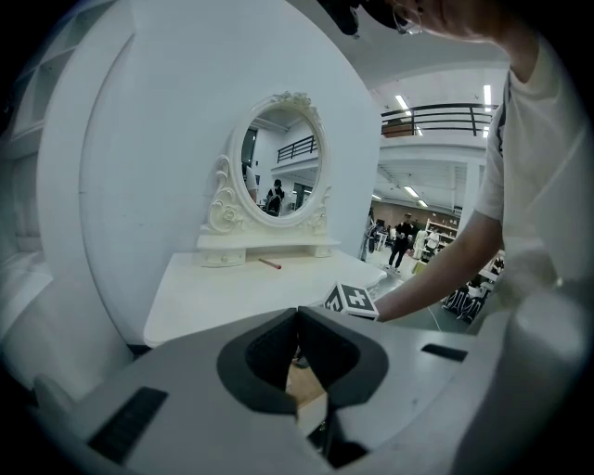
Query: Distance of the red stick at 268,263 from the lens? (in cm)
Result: about 60.1 cm
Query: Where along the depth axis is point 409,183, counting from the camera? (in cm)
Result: about 340.2 cm
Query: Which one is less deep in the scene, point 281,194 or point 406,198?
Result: point 281,194
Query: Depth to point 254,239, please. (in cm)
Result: about 59.7 cm
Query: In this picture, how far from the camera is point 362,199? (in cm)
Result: about 107.0 cm
